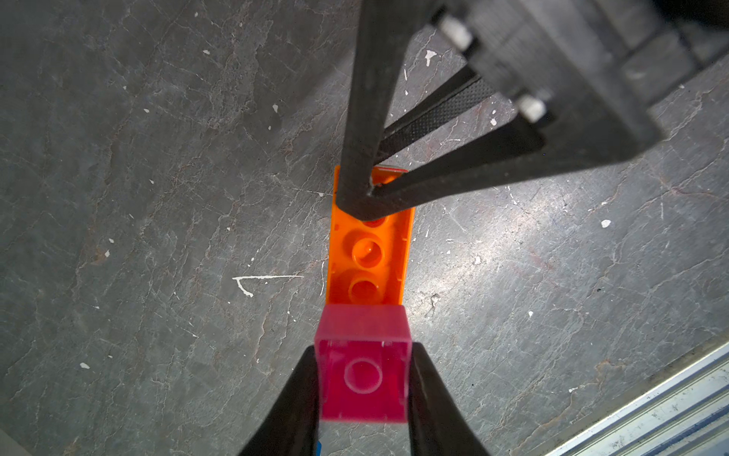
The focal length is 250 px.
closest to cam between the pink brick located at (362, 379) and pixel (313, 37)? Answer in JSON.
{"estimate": "pink brick located at (362, 379)"}
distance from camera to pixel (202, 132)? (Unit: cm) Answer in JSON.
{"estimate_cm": 22.3}
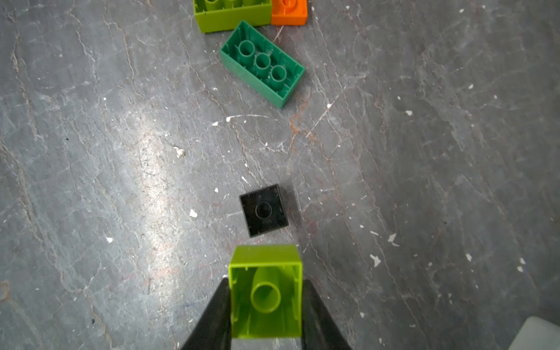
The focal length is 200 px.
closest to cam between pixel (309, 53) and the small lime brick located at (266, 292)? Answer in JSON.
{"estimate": "small lime brick located at (266, 292)"}
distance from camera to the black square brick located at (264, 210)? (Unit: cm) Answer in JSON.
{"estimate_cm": 15.6}
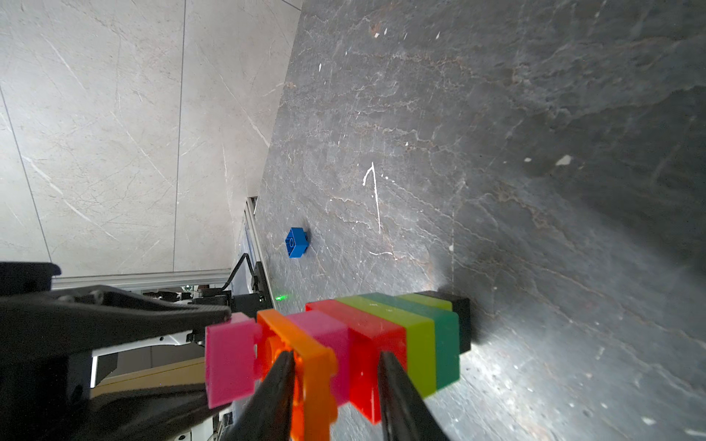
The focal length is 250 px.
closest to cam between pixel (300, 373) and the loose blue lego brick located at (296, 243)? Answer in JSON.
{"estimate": "pixel (300, 373)"}
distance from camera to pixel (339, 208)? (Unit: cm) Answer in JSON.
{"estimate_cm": 30.5}
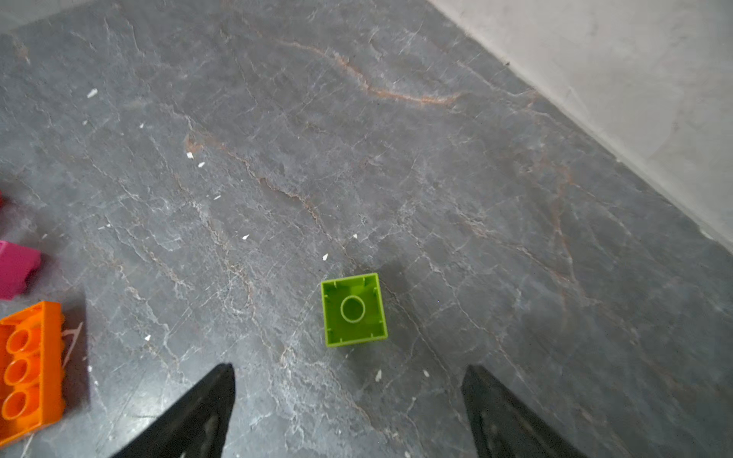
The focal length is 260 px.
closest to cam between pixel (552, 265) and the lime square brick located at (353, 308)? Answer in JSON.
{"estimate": "lime square brick located at (353, 308)"}
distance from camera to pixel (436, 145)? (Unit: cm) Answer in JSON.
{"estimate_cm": 19.7}
